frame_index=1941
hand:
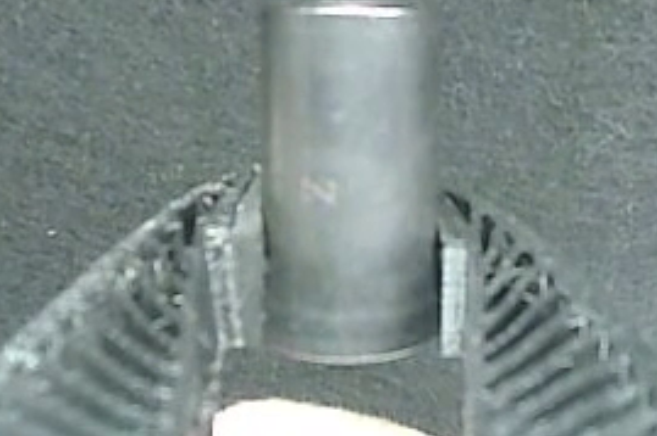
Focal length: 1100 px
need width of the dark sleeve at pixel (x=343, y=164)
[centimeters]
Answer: 1.8 centimeters
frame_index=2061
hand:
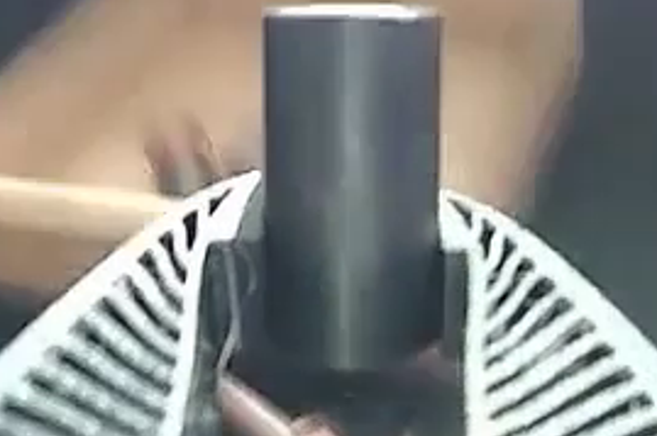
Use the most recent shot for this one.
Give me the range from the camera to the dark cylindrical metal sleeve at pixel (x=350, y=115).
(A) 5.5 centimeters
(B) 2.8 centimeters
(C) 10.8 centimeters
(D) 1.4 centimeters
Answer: C
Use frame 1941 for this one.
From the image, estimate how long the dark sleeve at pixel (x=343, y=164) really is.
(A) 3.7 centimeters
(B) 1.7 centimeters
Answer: A
